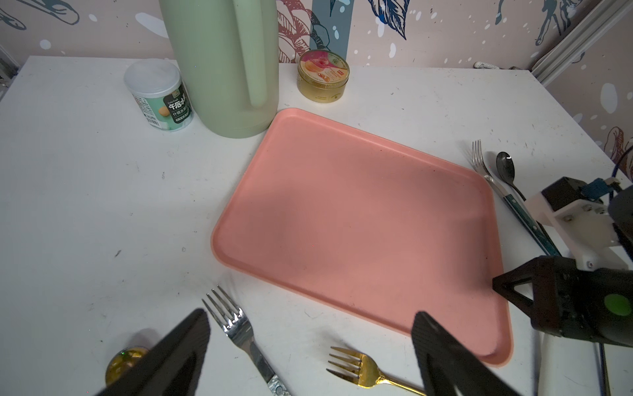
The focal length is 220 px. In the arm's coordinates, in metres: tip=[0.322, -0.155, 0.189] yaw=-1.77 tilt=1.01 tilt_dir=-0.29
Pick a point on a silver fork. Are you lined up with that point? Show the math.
Silver fork: at (236, 326)
Spot straight below the gripper: (289, 329)
Offset right in the picture: about -0.056 m
Offset up in the picture: about 0.002 m
Picture right, in the arm's axes = (cos(yaw), sin(yaw)) = (cos(-1.77), sin(-1.77)) = (-0.198, -0.980)
Picture up, in the arm's axes = (-sin(yaw), cos(yaw)) = (0.980, -0.198)
Move = offset right * picture right + offset up * picture up = -0.056 * (-0.198, -0.980) + 0.002 * (0.980, -0.198) = (0.013, 0.054) m
Goal = tip + move = (0.322, -0.155) + (0.013, 0.054) = (0.335, -0.101) m
Distance to move = sqrt(0.013^2 + 0.054^2) = 0.056 m
Lined up (within 0.02 m)? 0.056 >= 0.02, so no
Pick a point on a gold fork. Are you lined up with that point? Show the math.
Gold fork: at (368, 376)
Spot straight below the gripper: (289, 329)
Offset right in the picture: about 0.087 m
Offset up in the picture: about -0.041 m
Picture right, in the arm's axes = (cos(yaw), sin(yaw)) = (cos(-1.77), sin(-1.77)) = (-0.198, -0.980)
Picture up, in the arm's axes = (-sin(yaw), cos(yaw)) = (0.980, -0.198)
Move = offset right * picture right + offset up * picture up = 0.087 * (-0.198, -0.980) + (-0.041) * (0.980, -0.198) = (-0.057, -0.077) m
Goal = tip + move = (0.322, -0.155) + (-0.057, -0.077) = (0.265, -0.232) m
Distance to move = sqrt((-0.057)^2 + (-0.077)^2) = 0.096 m
Lined up (within 0.02 m)? 0.096 >= 0.02, so no
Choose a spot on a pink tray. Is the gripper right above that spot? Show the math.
Pink tray: at (354, 220)
Spot straight below the gripper: (289, 329)
Offset right in the picture: about 0.087 m
Offset up in the picture: about 0.127 m
Picture right, in the arm's axes = (cos(yaw), sin(yaw)) = (cos(-1.77), sin(-1.77)) = (-0.198, -0.980)
Picture up, in the arm's axes = (-sin(yaw), cos(yaw)) = (0.980, -0.198)
Move = offset right * picture right + offset up * picture up = 0.087 * (-0.198, -0.980) + 0.127 * (0.980, -0.198) = (0.107, -0.110) m
Goal = tip + move = (0.322, -0.155) + (0.107, -0.110) = (0.429, -0.265) m
Distance to move = sqrt(0.107^2 + (-0.110)^2) = 0.153 m
Lined up (within 0.02 m)? 0.153 >= 0.02, so no
